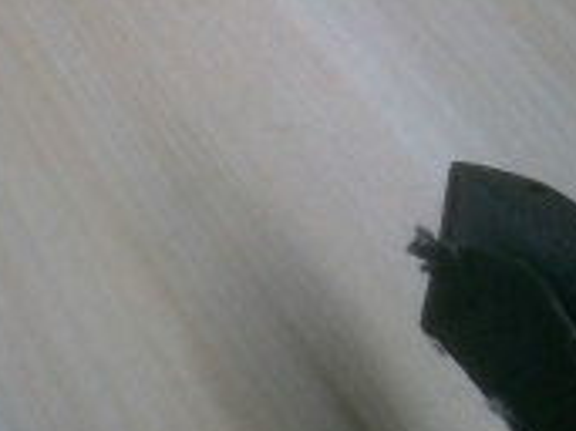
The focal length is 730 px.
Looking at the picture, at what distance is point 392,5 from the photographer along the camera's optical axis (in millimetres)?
165

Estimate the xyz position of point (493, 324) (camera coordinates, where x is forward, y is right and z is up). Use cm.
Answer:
(9.0, 2.2, -1.2)

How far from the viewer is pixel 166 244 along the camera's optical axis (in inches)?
6.05

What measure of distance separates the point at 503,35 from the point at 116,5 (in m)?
0.085

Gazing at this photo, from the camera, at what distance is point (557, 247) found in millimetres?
82

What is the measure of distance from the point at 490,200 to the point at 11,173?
0.355 feet

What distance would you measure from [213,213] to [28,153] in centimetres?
4.5

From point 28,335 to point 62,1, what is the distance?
0.080 metres

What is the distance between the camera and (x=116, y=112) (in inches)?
6.35

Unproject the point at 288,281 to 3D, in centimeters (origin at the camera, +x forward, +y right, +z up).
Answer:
(15.1, -0.1, -1.3)

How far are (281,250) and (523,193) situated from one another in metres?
0.068

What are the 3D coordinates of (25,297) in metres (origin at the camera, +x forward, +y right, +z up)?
(0.151, -0.056, -0.018)

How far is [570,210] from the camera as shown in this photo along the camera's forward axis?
0.295 ft

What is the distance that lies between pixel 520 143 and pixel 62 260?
9.6 cm

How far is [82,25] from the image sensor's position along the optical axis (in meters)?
0.167

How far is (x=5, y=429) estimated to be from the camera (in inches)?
5.71

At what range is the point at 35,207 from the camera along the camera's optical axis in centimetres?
15.6

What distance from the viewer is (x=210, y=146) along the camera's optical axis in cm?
15.9
